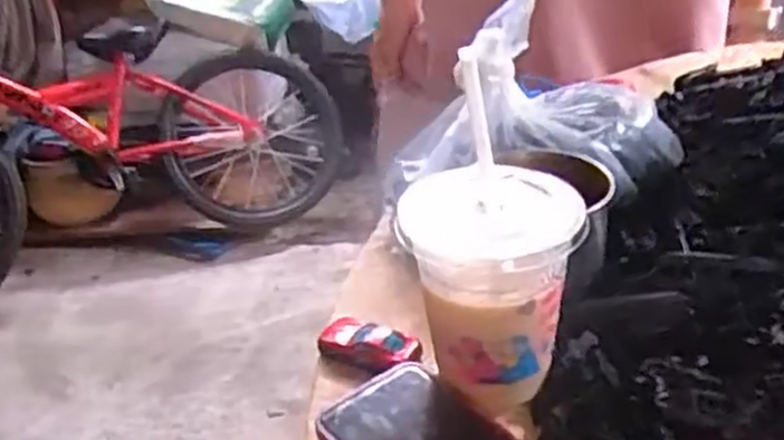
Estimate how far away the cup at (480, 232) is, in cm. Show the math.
Edges: (467, 57), (515, 404)
Physical span ≈ 18.6 cm
Span in the image = √((515 − 467)² + (404 − 57)²) = 350 px
Focal length ≈ 820 px
Distance from the camera = focal length × physical span / span in the image = 820 × 18.6 / 350 = 43.6 cm
